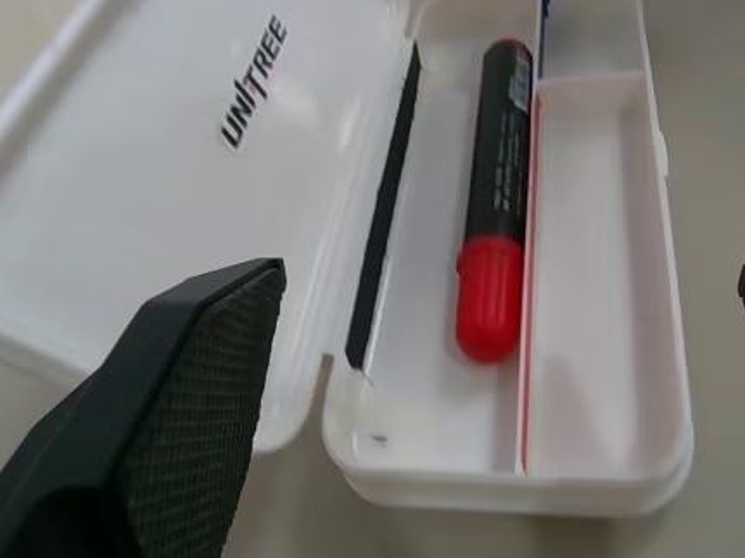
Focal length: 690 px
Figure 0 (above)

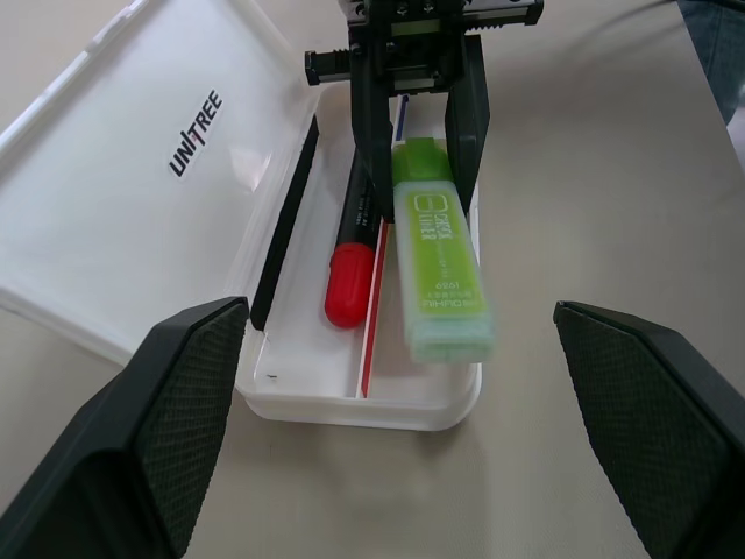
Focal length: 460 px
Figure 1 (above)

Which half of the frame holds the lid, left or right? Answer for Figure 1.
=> Left.
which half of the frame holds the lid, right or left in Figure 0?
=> Left.
